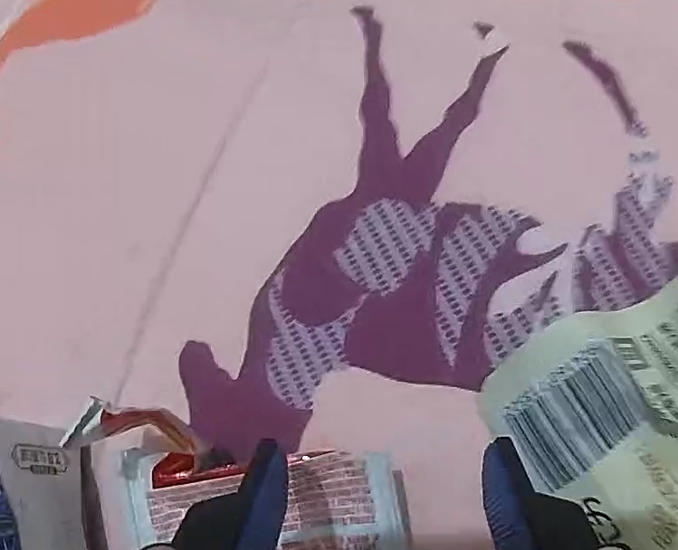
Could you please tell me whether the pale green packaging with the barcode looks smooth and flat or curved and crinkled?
Curved and crinkled

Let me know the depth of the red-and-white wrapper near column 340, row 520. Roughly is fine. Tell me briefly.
I'd estimate 0.14 m.

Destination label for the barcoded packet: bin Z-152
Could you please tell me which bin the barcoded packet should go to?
The barcoded packet should go to bin Z-152.

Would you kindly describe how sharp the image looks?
Slightly blurry and soft

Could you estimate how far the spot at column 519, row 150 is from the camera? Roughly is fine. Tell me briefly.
Depth: 0.17 m.

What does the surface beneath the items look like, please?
Pink with a purple patterned animal-like design

